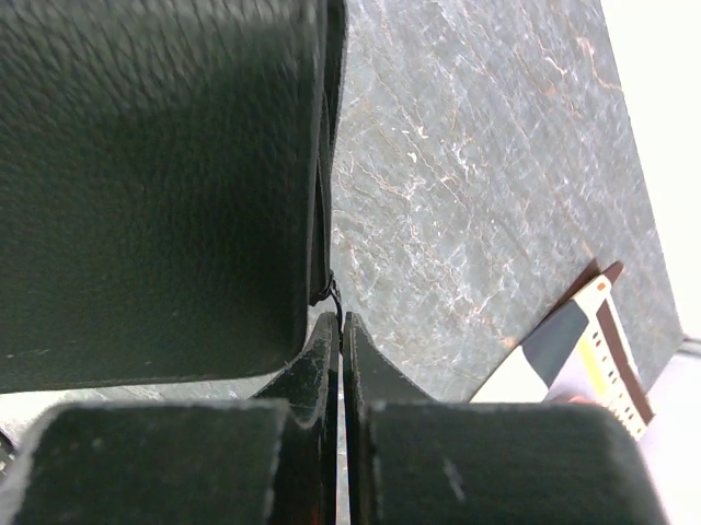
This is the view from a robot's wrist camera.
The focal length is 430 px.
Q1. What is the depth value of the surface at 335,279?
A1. It's 0.350 metres away.

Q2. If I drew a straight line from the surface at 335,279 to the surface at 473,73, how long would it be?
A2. It comes to 0.245 metres.

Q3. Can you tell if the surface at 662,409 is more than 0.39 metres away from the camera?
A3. Yes

